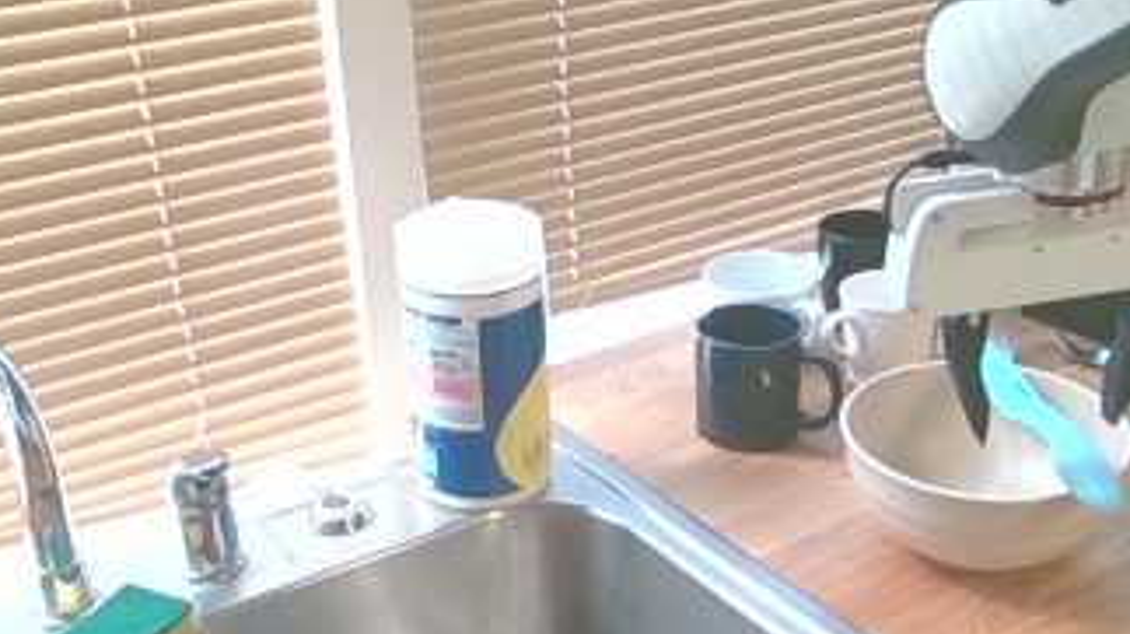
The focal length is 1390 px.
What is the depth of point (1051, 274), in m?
0.789
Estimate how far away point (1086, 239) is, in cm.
78.2
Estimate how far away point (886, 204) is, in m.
0.778
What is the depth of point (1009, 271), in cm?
78.6
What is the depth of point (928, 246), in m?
0.775
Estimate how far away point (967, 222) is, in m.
0.771
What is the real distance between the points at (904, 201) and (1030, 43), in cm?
19.5
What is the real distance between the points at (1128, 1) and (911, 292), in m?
0.270
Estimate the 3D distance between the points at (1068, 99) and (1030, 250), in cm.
21.2
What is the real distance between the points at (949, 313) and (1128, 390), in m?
0.130
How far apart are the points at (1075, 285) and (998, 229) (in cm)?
6.1
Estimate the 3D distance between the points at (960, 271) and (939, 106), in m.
0.164
